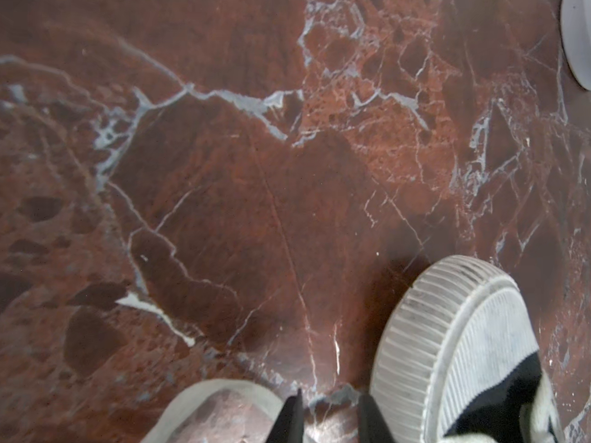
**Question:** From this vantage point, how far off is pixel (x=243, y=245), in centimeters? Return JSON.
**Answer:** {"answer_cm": 11.9}

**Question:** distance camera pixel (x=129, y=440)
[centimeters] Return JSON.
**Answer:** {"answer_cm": 9.9}

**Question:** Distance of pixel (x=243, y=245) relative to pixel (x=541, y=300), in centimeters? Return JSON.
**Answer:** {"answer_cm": 22.8}

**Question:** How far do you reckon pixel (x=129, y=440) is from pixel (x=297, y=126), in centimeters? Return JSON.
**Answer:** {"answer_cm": 12.0}

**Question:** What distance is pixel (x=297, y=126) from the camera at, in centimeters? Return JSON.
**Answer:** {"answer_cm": 13.3}

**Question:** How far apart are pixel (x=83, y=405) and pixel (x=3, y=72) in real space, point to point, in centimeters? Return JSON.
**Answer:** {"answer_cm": 9.1}

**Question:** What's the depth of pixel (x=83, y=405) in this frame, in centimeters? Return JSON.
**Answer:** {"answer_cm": 9.5}

